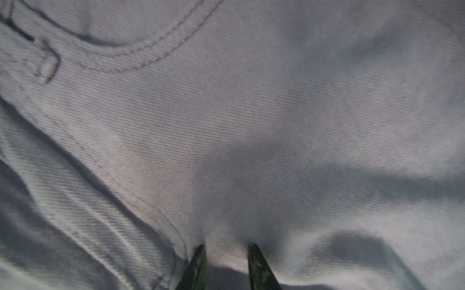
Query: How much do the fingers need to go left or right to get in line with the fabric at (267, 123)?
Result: right by 2.4 centimetres
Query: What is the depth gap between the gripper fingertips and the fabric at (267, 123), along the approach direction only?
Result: about 2.7 centimetres
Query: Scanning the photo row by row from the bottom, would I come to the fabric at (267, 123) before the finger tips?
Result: no
